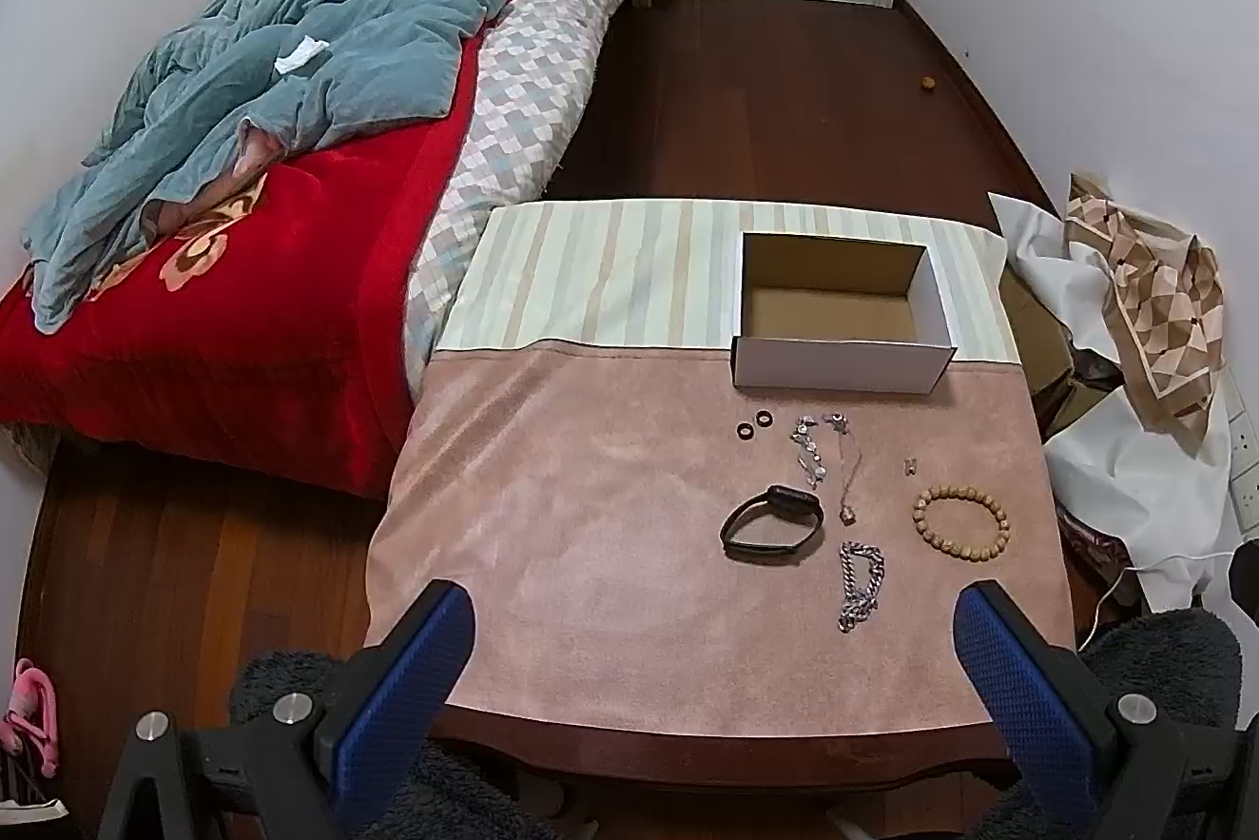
If this photo were rotated a quarter turn anticlockwise, which part would the cardboard box at (830, 315) end up in, bottom or top? Answer in JSON. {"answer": "top"}
Could the gripper sweep through the whole right half of the photo and hit the cardboard box at (830, 315)? Answer in JSON. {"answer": "yes"}
